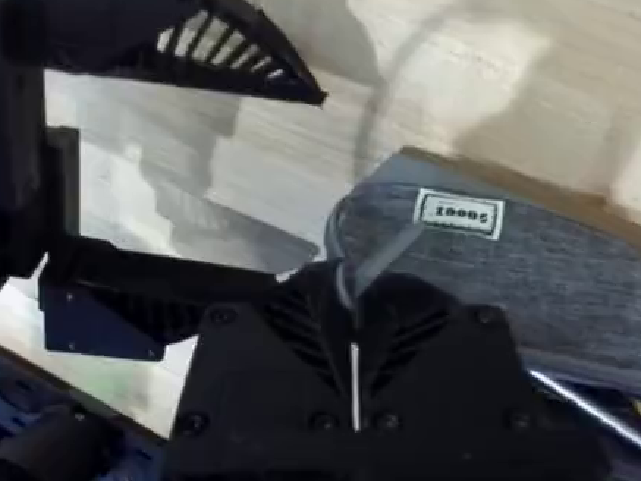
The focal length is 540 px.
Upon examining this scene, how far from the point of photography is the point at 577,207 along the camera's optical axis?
25.5 centimetres

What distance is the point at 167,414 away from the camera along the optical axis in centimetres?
40.2

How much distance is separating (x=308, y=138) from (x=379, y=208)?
0.256ft

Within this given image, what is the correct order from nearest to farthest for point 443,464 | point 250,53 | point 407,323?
point 443,464 < point 407,323 < point 250,53

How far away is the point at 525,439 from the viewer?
102 mm

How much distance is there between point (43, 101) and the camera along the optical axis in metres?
0.195

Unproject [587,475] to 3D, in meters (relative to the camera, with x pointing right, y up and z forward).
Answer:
(0.048, -0.043, 0.094)

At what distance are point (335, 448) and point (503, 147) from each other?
0.654ft

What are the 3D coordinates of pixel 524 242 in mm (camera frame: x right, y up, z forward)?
(86, -1, 223)

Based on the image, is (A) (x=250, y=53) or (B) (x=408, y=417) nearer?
(B) (x=408, y=417)

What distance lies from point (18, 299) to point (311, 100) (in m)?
0.321

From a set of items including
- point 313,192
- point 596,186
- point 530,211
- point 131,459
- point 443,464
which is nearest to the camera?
point 443,464

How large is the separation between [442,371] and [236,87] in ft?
0.424

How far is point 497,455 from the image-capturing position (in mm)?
99

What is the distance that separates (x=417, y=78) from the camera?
0.263 m

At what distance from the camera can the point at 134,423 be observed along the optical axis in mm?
416

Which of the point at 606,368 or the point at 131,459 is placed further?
the point at 131,459

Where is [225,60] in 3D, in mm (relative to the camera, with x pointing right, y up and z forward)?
(-35, 66, 199)

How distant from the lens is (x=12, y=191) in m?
0.187

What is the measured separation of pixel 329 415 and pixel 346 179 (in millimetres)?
195

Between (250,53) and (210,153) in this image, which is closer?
(250,53)

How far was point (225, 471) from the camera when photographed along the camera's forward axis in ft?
0.324
